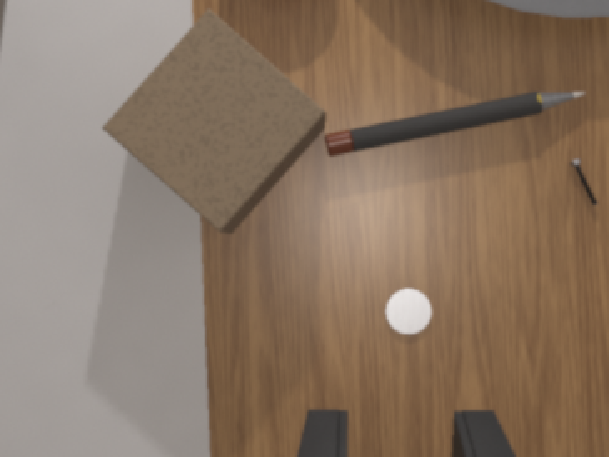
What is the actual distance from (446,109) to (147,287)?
17.7 cm

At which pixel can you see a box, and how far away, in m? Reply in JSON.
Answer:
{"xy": [217, 122], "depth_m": 0.331}

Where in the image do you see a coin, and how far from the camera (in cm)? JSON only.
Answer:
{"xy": [407, 311], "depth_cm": 37.2}

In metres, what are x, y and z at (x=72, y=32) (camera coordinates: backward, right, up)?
(-0.382, -0.118, 0.100)

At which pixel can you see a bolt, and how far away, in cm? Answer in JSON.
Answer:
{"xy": [584, 182], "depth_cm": 37.0}

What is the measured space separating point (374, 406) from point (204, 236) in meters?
0.12

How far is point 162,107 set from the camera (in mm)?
332

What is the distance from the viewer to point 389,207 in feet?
1.23

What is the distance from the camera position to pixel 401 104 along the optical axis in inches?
14.82

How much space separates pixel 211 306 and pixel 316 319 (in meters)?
0.05

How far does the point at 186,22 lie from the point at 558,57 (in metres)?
0.19

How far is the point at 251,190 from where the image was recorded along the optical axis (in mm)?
330

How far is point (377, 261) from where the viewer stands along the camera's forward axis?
375 millimetres

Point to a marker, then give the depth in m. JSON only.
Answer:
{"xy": [444, 122], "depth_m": 0.364}

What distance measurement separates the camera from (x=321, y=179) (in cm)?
37.6

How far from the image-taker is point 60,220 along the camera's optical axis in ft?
1.25

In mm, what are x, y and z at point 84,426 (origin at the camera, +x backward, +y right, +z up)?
(-377, -112, -100)

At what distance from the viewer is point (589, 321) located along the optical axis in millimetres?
371
